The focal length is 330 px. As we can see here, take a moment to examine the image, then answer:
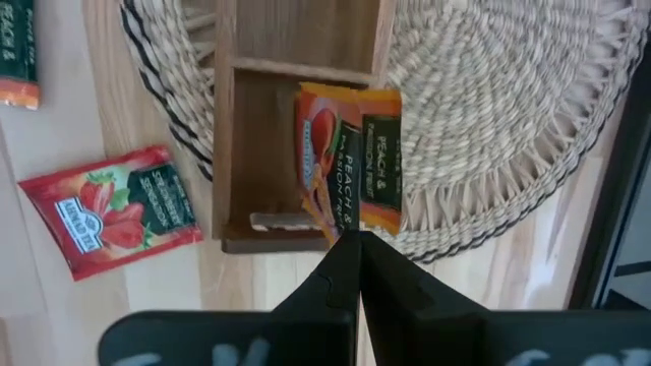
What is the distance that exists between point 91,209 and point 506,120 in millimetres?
283

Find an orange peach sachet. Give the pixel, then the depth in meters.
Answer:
(351,153), 0.122 meters

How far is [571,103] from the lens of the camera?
262 millimetres

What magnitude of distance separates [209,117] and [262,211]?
62 millimetres

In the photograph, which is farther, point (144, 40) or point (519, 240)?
point (519, 240)

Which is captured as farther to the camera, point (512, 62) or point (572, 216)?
point (572, 216)

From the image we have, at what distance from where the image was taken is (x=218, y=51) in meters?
0.136

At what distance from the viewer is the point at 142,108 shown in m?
0.181

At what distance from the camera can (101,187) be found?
183 millimetres

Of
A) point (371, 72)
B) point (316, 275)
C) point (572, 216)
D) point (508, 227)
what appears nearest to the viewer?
point (316, 275)

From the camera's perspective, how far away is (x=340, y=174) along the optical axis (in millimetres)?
127

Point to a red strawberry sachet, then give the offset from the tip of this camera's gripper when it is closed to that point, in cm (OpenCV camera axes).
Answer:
(109, 211), offset (-13.4, -0.3, 7.8)

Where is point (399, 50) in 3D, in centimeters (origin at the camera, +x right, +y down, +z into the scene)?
(4.6, -8.5, 20.9)

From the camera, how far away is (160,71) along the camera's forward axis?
0.575 feet

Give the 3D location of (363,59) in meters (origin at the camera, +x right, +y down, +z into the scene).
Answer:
(0.018, -0.061, 0.161)

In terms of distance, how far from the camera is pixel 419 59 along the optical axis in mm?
214

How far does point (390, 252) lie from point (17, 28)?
0.198 metres

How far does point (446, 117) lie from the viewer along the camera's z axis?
0.233 meters

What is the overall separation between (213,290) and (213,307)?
0.045 feet
